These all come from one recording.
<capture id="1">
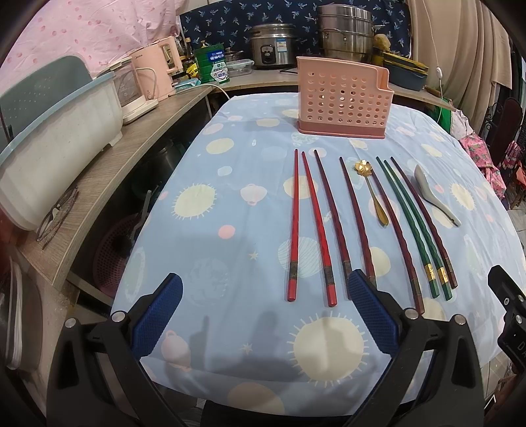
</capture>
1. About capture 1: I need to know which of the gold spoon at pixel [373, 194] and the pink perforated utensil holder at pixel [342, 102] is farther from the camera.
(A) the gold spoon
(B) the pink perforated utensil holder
(B) the pink perforated utensil holder
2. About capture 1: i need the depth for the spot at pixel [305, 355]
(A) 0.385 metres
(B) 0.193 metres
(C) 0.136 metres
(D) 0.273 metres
(C) 0.136 metres
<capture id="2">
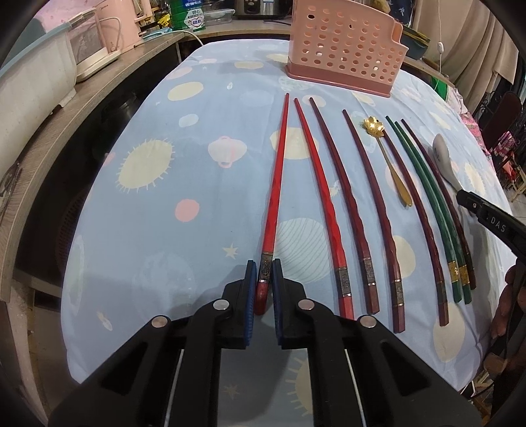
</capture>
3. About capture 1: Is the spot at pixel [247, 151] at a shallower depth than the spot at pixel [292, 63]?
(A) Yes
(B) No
(A) Yes
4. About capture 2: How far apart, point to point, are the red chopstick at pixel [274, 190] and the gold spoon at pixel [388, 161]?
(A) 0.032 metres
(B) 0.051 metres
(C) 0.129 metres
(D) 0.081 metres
(C) 0.129 metres
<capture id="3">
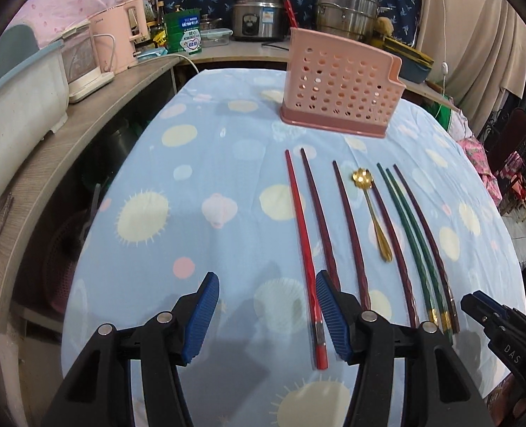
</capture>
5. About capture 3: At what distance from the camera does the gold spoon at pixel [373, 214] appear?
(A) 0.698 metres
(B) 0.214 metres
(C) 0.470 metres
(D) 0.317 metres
(B) 0.214 metres
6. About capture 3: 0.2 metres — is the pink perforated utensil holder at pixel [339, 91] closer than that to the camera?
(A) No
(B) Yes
(A) No
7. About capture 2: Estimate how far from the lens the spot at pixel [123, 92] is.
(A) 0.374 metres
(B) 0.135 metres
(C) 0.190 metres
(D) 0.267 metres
(A) 0.374 metres
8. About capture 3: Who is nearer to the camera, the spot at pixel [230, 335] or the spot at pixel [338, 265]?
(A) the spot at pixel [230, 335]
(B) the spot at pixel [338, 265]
(A) the spot at pixel [230, 335]
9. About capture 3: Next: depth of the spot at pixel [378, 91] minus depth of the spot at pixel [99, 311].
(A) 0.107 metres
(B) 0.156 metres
(A) 0.107 metres
